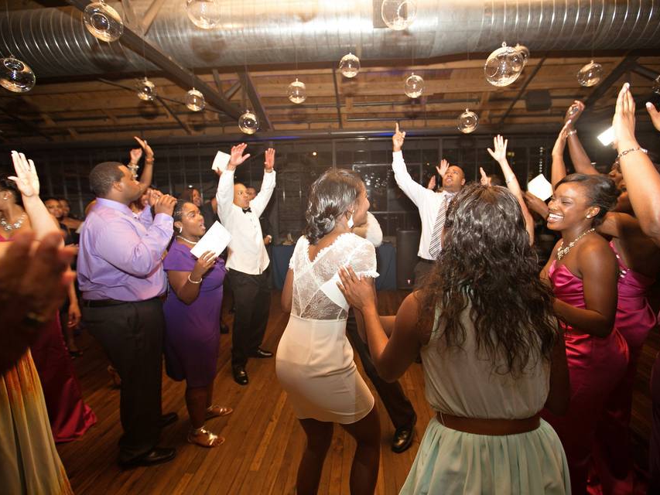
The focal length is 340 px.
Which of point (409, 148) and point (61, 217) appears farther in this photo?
point (409, 148)

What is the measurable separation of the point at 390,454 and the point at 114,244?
221cm

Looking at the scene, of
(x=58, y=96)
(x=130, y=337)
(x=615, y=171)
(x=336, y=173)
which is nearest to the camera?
(x=336, y=173)

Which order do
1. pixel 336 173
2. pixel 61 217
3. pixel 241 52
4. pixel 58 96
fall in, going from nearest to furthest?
1. pixel 336 173
2. pixel 241 52
3. pixel 61 217
4. pixel 58 96

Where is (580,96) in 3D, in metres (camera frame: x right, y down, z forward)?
(4.73, -2.85, 6.17)

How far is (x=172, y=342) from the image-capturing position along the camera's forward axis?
2328 millimetres

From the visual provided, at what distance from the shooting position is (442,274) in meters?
1.04

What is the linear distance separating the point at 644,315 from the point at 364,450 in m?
1.87

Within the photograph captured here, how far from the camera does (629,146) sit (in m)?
1.07

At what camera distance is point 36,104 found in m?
7.06

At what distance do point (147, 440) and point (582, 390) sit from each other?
263 centimetres

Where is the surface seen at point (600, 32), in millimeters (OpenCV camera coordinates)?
(2598, -2066, 3133)

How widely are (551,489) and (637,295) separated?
63.3 inches

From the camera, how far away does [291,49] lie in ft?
11.4

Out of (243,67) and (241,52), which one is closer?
(241,52)

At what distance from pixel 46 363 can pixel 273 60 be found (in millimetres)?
3389

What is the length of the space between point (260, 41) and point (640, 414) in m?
4.70

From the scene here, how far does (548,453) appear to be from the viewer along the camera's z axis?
3.34 ft

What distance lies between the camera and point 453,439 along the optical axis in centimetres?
103

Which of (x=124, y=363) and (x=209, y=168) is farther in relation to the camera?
(x=209, y=168)

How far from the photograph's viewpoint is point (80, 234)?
212cm

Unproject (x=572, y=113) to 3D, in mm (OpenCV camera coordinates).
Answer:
(1710, -947, 2314)

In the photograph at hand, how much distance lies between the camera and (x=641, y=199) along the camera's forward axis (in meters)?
0.97
